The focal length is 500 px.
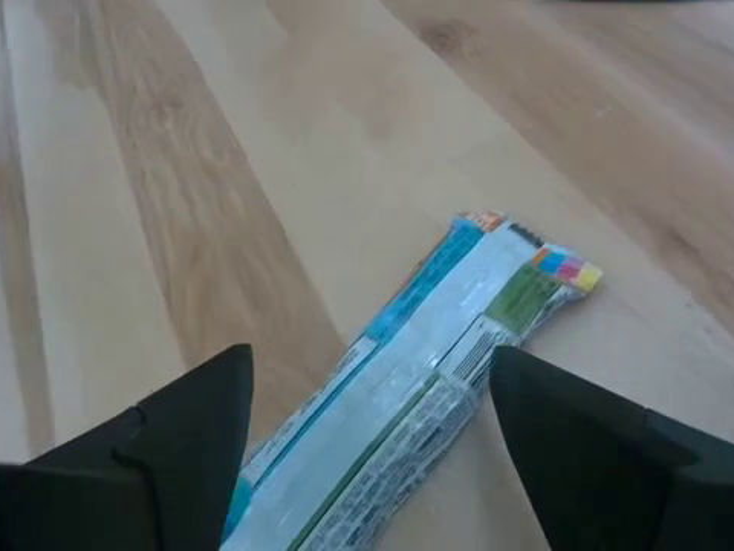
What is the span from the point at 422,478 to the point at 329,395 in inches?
1.17

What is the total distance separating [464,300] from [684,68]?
128mm

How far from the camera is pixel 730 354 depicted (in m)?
0.13

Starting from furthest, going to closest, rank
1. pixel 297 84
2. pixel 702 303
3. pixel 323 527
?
pixel 297 84 > pixel 702 303 > pixel 323 527

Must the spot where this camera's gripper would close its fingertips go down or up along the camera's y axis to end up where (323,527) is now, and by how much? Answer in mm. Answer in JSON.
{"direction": "down", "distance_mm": 36}

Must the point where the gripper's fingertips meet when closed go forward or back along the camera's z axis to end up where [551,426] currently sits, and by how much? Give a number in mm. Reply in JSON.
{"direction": "back", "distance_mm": 24}

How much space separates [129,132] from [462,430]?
187mm

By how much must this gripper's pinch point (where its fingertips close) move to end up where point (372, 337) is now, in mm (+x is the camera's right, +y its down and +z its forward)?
(0, -3, 21)

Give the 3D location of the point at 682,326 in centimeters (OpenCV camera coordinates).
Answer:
(8.2, 1.3, 13.7)

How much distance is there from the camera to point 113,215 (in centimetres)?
19.0

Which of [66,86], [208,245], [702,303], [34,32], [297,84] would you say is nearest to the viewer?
[702,303]

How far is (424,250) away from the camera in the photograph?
16.1cm

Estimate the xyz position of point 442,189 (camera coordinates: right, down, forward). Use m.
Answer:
(0.025, -0.029, 0.172)

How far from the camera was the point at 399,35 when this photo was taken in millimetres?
219

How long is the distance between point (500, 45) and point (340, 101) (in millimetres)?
68

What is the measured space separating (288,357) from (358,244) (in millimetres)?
44

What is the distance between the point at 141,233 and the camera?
0.18m

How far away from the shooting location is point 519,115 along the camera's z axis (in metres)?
0.18

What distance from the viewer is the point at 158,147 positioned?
0.677 ft

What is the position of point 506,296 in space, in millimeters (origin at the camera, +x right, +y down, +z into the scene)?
(36, 5, 132)

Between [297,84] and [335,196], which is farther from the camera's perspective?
[297,84]

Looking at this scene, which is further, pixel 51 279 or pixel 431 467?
pixel 51 279

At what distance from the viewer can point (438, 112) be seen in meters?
0.19

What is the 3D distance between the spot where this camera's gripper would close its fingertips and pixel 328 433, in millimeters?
23

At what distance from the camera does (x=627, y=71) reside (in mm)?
187

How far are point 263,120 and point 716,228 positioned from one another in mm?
161
